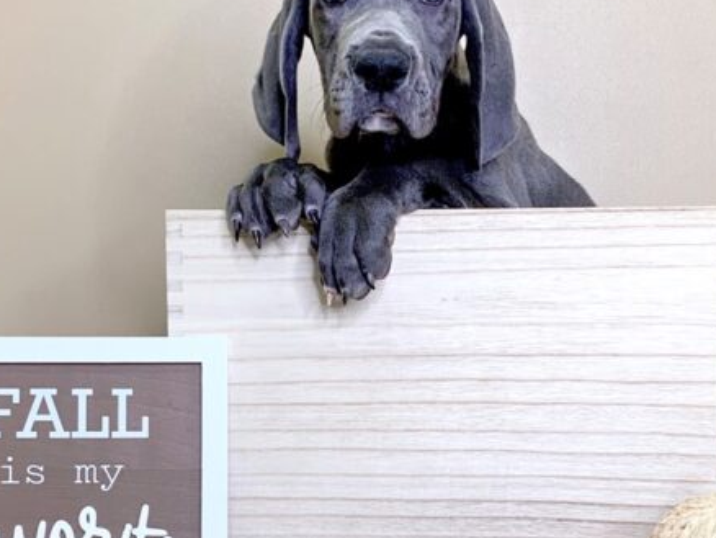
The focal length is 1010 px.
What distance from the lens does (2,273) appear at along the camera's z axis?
4.23 ft

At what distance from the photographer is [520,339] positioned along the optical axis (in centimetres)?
83

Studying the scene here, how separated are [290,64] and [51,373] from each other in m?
0.34

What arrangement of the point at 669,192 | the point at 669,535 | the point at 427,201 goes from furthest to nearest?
the point at 669,192 → the point at 427,201 → the point at 669,535

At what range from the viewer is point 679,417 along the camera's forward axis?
2.70 feet

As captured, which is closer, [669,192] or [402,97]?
[402,97]

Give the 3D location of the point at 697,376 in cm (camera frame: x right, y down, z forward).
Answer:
(28, 9, 82)

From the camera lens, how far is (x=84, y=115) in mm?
1288

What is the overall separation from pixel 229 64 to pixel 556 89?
41 cm

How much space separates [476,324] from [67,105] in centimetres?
70

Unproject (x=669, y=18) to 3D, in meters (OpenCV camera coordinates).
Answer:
(0.39, -0.31, 1.27)

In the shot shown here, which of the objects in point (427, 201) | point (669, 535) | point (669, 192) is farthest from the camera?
point (669, 192)

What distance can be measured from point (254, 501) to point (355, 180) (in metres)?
0.28

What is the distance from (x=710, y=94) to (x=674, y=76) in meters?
0.05

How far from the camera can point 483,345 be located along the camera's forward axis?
2.73 feet

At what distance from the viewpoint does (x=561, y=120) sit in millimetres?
1280

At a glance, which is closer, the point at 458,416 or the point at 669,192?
the point at 458,416

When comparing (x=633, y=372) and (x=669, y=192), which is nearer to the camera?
(x=633, y=372)

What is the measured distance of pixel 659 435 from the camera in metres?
0.83

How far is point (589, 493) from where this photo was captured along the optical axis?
0.83 meters

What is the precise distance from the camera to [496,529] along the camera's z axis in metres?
0.84

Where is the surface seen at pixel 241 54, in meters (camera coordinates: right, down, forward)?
(-0.15, -0.27, 1.29)

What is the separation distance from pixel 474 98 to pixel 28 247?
0.66 meters
